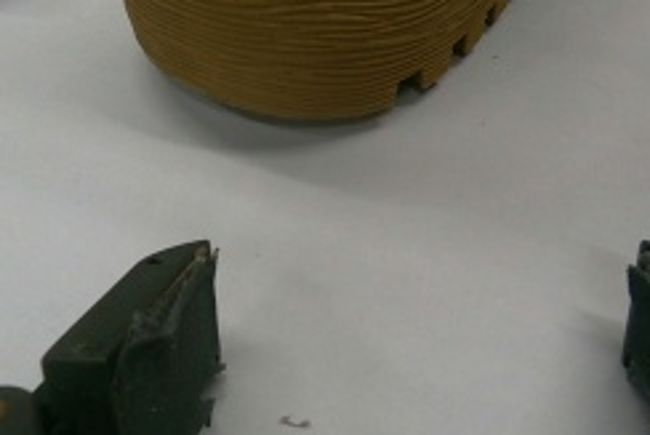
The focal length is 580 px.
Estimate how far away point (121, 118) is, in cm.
14.2
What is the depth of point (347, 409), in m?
0.10
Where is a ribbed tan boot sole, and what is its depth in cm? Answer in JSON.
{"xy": [297, 17], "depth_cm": 11.5}
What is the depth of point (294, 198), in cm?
12.8
